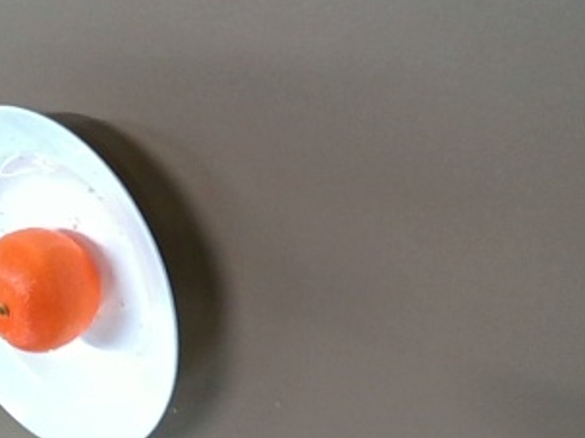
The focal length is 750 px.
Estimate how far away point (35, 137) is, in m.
0.42
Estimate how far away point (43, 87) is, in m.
0.45
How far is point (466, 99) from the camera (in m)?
0.30
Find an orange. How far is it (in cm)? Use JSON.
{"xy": [37, 282], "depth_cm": 41.9}
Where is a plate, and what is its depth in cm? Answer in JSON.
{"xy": [6, 170], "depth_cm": 46.5}
